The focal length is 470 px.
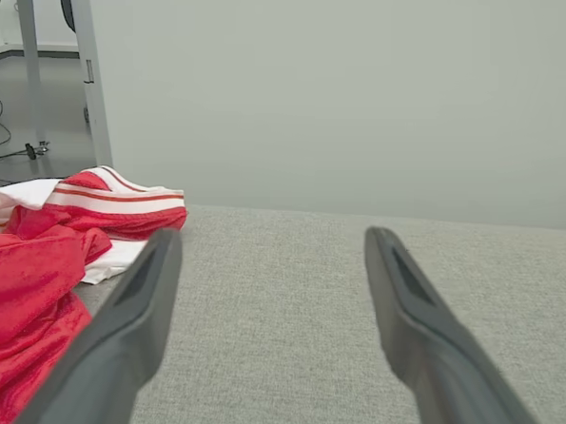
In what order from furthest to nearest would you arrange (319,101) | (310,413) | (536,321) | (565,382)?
(319,101) > (536,321) > (565,382) > (310,413)

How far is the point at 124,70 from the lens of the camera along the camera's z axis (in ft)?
2.145

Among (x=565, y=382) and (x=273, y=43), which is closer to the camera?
(x=565, y=382)

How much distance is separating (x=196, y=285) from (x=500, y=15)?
0.491 meters

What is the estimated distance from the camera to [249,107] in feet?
2.163

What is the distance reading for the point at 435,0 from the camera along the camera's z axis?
0.569 metres

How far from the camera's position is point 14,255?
0.885 ft

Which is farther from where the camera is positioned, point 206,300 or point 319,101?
point 319,101

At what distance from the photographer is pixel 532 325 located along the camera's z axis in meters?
0.322

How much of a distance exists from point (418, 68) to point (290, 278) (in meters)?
0.382

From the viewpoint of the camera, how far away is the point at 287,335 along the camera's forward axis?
30.4 centimetres

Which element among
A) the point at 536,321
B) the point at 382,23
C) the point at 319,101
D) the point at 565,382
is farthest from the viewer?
the point at 319,101

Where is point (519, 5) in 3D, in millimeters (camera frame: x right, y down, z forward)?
(280, -245, 562)

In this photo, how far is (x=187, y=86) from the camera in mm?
654

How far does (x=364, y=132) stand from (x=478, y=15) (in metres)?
0.195

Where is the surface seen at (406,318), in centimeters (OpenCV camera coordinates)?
(2.1, 1.8, 8.0)

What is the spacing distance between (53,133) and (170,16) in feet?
4.167

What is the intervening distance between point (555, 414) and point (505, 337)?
0.192 feet

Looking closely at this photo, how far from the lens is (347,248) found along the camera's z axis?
1.331ft

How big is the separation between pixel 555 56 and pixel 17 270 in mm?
629

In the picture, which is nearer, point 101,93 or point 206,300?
point 206,300

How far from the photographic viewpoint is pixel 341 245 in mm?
408

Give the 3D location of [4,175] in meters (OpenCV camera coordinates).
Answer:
(-0.846, -0.112, 1.354)
